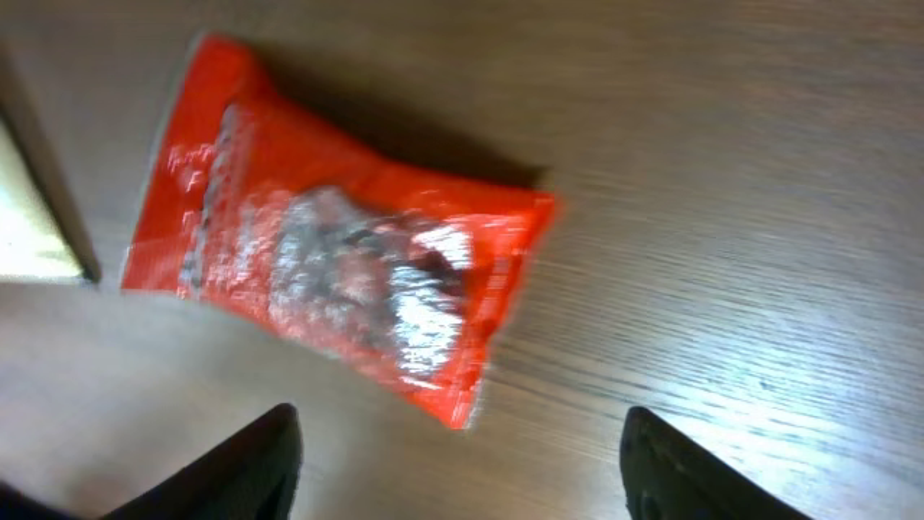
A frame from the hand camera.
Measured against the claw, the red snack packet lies left.
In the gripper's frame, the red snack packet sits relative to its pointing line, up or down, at 0.5 centimetres up.
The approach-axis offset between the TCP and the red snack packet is 8.2 centimetres.
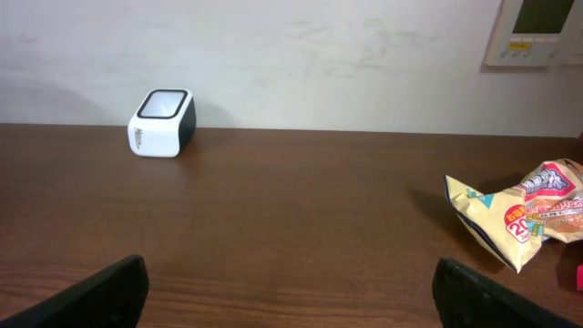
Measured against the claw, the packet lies right.
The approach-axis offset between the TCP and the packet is 19.5 centimetres.
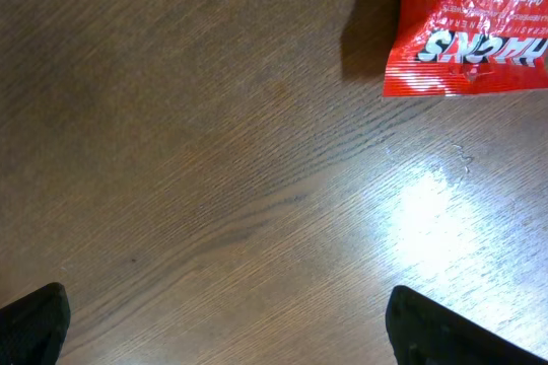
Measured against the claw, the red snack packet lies right.
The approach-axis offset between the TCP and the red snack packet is 14.2 centimetres.
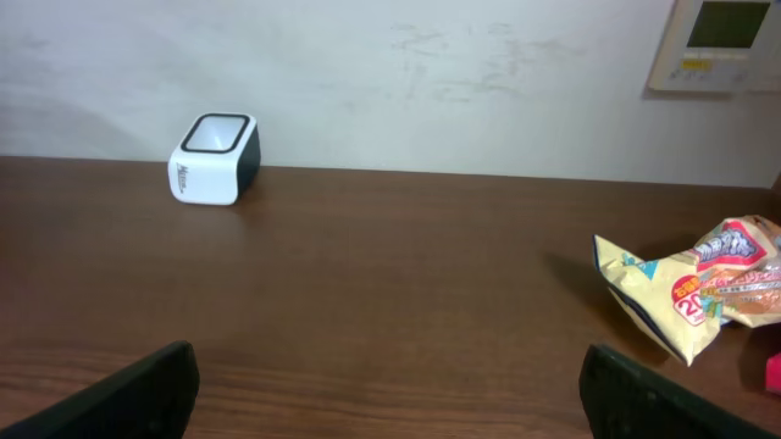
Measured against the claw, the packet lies right.
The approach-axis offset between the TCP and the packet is 19.8 centimetres.
